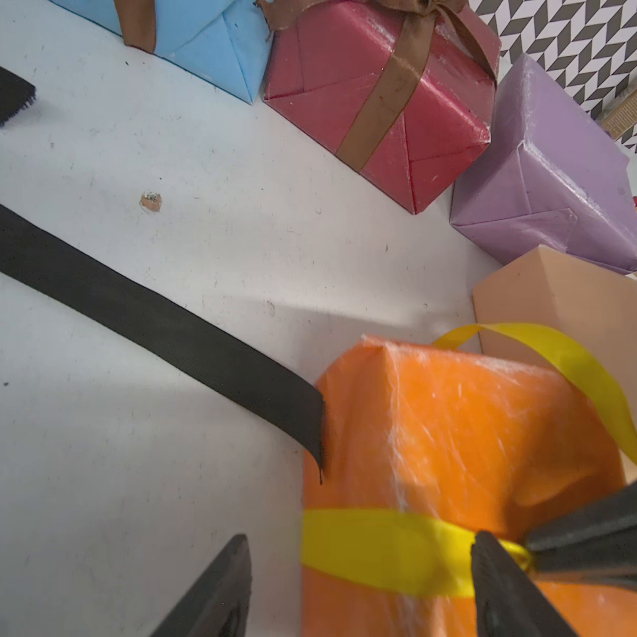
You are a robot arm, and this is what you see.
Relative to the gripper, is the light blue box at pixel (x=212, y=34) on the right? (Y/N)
N
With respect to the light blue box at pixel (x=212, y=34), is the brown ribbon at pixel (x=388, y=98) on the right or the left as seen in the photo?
right
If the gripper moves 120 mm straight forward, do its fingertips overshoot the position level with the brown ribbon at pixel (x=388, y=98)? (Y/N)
N
